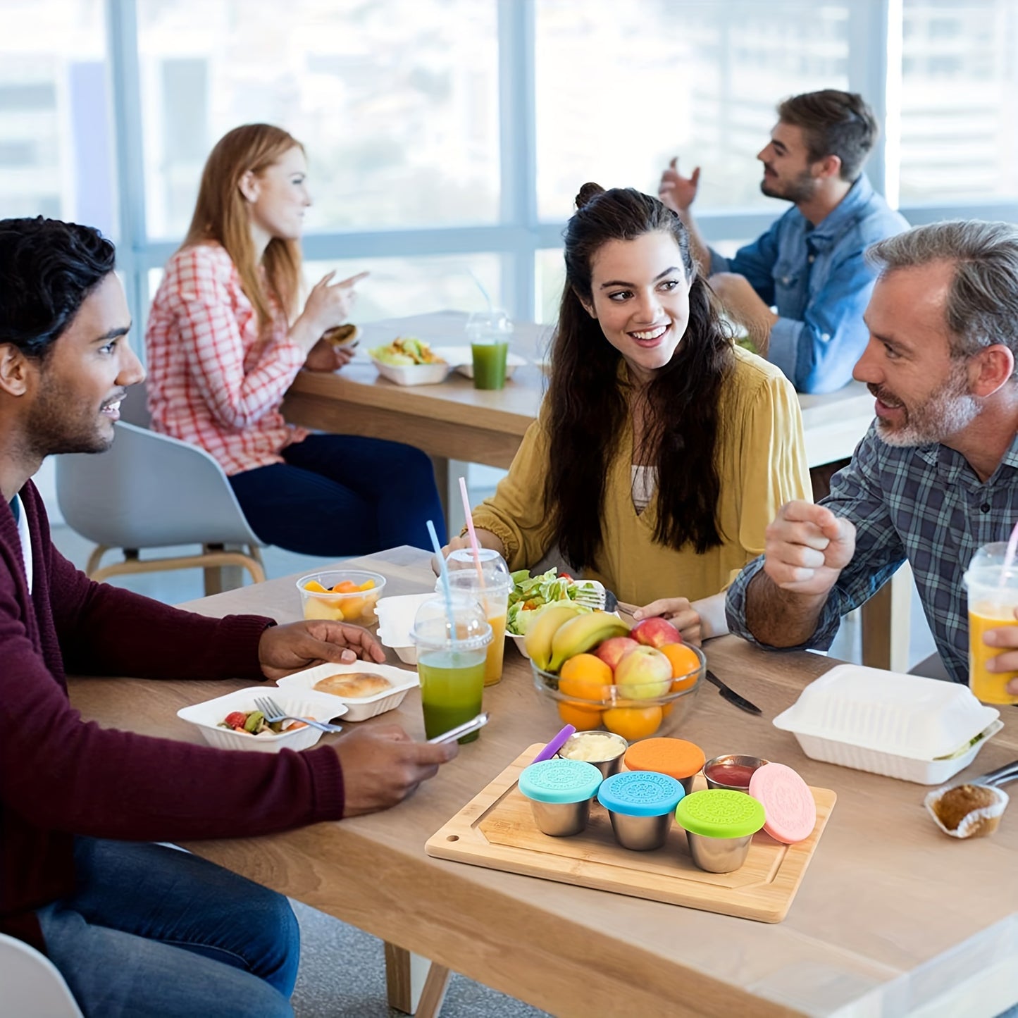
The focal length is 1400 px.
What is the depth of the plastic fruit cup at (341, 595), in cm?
182.6
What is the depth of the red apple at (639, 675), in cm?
142.5
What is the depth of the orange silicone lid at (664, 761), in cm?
135.7
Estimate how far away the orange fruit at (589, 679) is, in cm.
143.8
